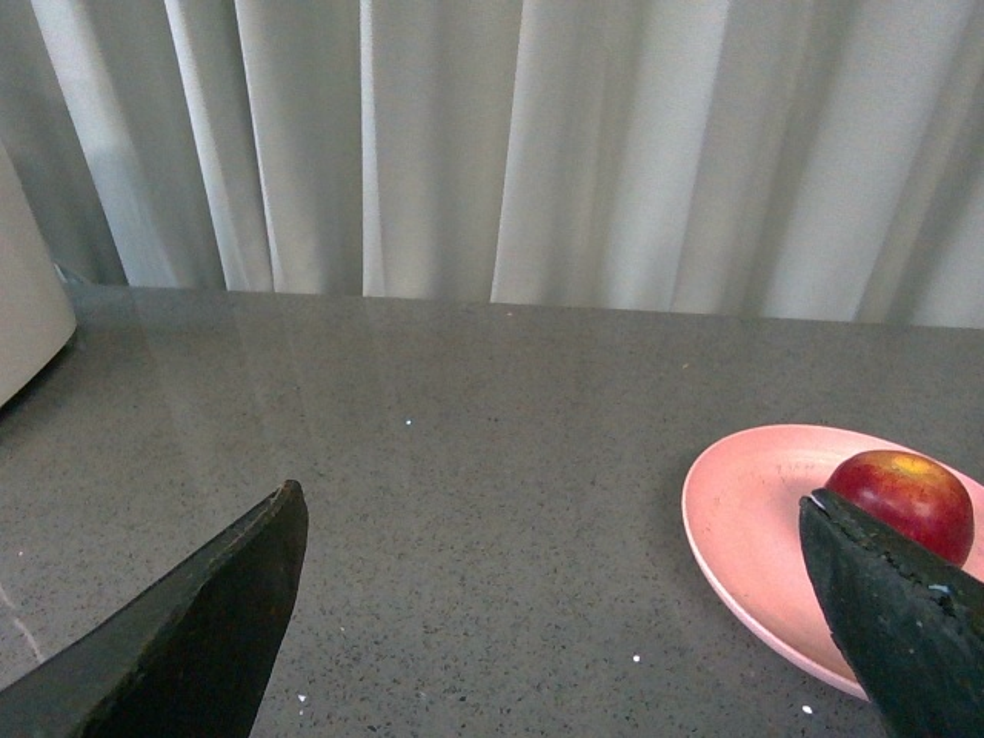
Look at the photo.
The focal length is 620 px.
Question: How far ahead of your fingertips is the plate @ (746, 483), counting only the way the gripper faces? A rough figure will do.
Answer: Approx. 28cm.

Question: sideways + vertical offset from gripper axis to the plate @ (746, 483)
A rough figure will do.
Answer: 18cm right and 23cm down.

